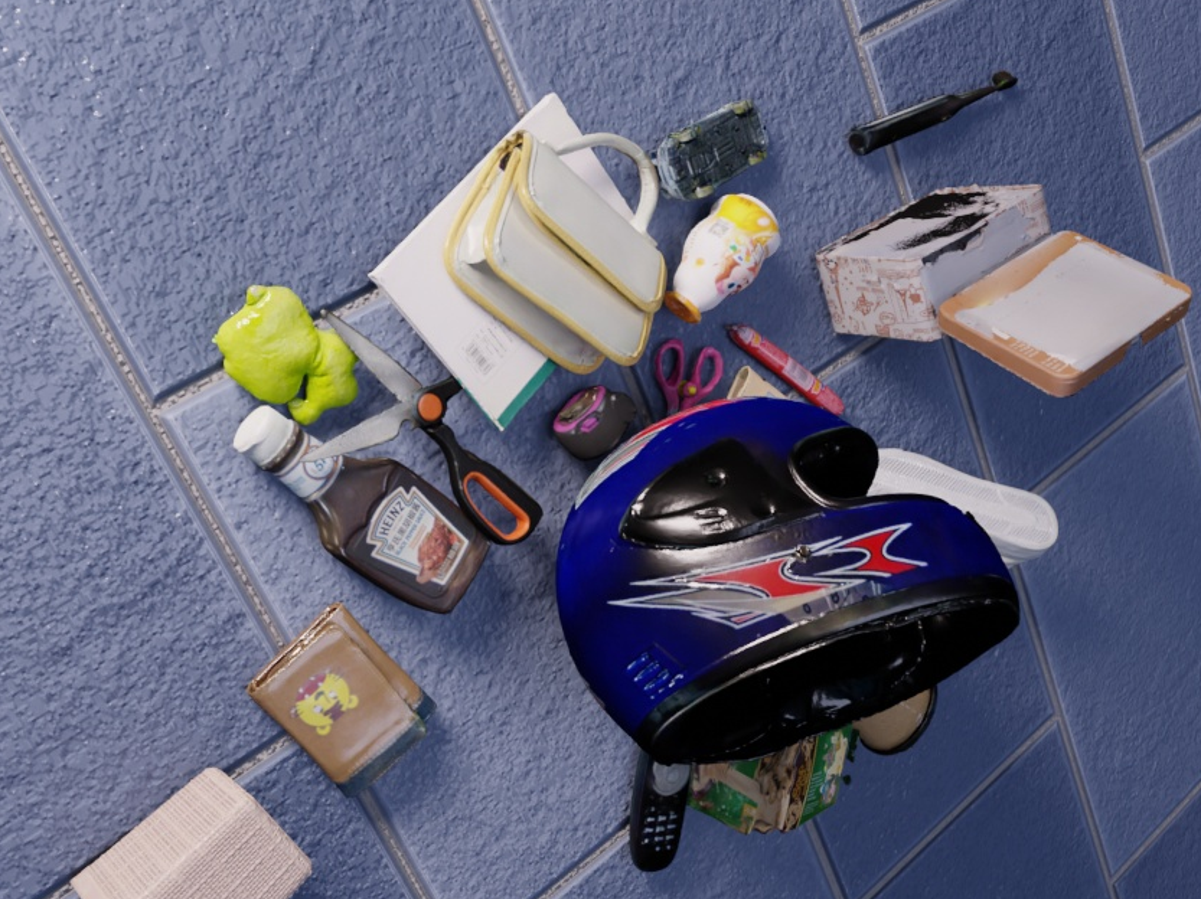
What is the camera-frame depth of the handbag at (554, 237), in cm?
96.0
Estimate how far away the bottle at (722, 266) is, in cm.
105.6
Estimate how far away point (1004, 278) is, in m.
1.051
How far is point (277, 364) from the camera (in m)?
0.865
